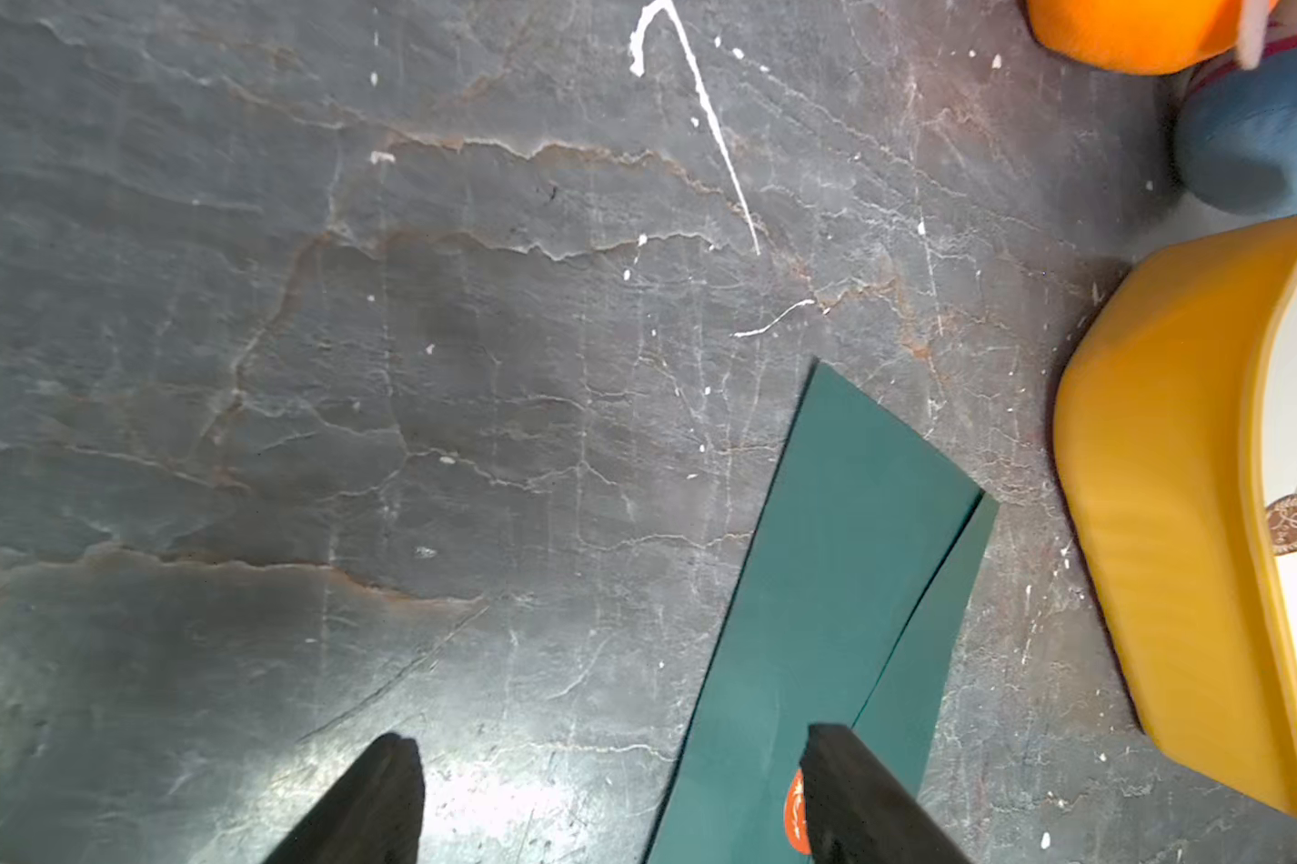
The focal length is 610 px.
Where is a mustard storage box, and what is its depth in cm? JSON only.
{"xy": [1169, 367], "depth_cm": 21.0}
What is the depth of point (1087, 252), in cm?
26.9
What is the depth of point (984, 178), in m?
0.23
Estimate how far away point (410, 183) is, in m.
0.13
